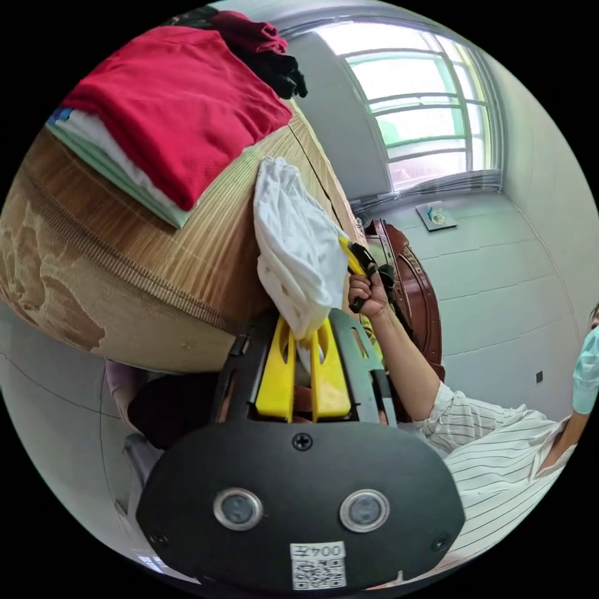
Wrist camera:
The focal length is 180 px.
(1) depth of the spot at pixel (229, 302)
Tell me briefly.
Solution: Somewhere near 20.3 centimetres.
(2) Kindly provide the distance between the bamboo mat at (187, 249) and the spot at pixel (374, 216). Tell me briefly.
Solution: approx 355.9 centimetres
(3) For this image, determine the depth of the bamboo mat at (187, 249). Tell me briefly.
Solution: 16.0 centimetres from the camera.
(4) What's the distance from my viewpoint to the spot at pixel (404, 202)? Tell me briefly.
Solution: 265.2 centimetres.
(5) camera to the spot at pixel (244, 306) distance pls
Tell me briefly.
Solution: 22.5 centimetres from the camera.
